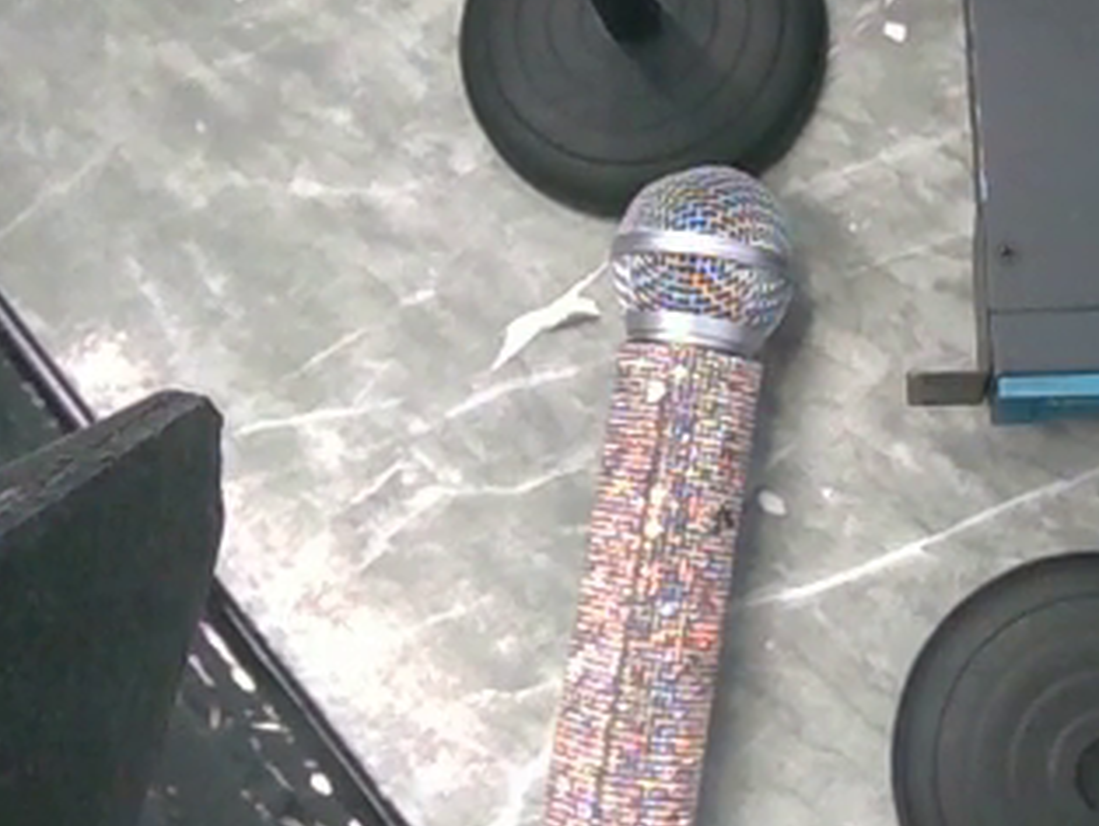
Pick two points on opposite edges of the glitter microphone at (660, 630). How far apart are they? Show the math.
True size ≈ 3.6 cm
Edges: (576, 619), (718, 639)
Apparent size = √((718 − 576)² + (639 − 619)²) = 143 px
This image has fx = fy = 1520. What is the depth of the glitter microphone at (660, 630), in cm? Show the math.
Distance = focal length × true size ÷ apparent size = 1520 × 3.6 ÷ 143 = 38.3 cm
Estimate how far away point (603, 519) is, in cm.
39.1
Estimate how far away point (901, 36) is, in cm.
45.1
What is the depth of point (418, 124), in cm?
46.7
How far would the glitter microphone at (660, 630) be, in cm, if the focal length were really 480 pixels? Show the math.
Distance = focal length × true size ÷ apparent size = 480 × 3.6 ÷ 143 = 12.1 cm
